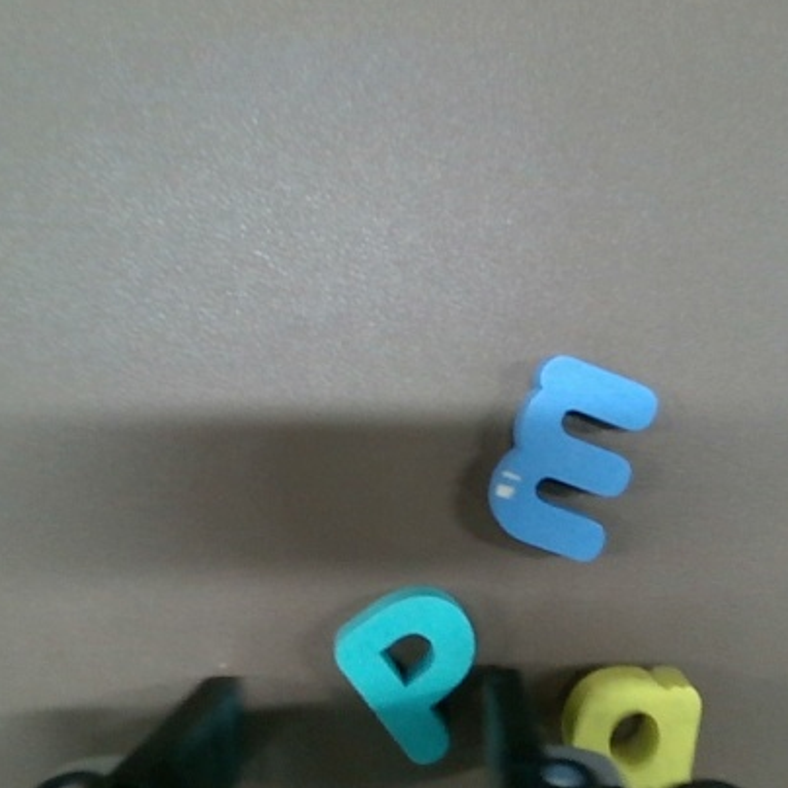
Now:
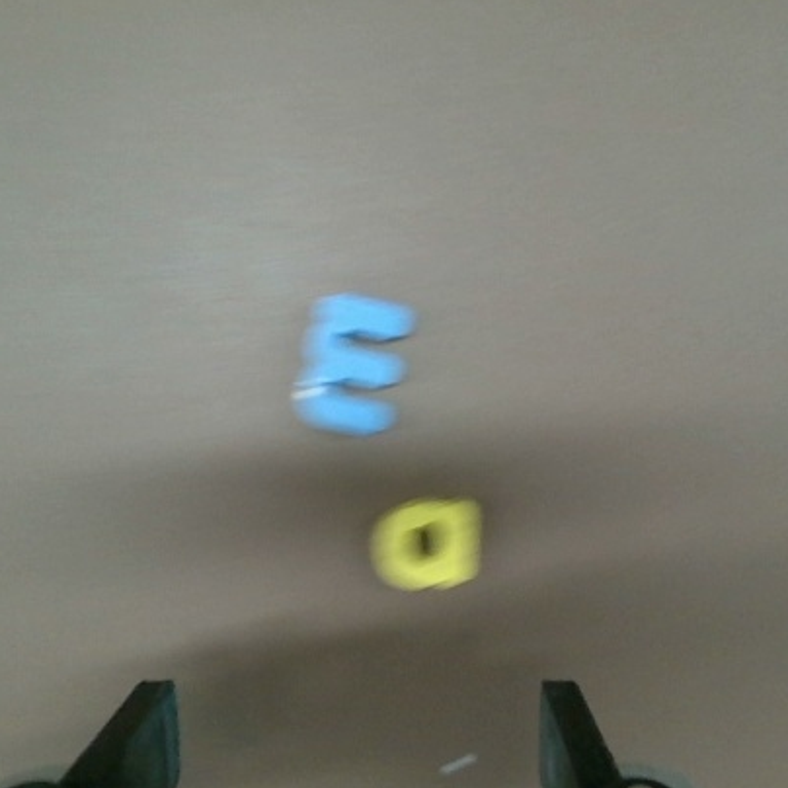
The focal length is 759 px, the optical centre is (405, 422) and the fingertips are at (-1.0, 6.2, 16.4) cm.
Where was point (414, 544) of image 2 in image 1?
[627, 737]
